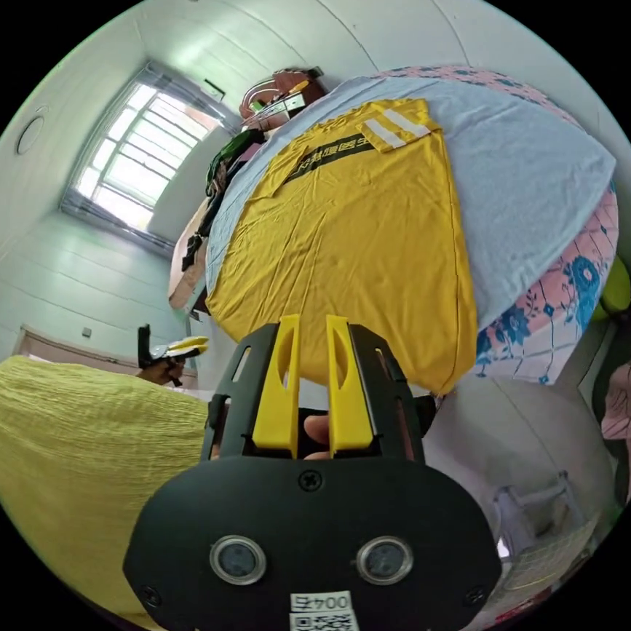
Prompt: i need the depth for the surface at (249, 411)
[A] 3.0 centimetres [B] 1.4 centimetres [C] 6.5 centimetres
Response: C

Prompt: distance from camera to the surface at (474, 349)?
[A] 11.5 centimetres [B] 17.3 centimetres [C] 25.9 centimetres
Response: B

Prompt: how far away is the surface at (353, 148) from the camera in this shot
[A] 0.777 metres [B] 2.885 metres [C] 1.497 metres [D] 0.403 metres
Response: D

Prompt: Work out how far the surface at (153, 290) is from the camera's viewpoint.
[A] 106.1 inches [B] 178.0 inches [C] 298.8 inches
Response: A

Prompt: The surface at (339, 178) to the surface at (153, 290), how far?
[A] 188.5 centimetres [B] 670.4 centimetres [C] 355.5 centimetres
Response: C

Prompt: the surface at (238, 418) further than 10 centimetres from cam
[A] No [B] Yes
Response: A

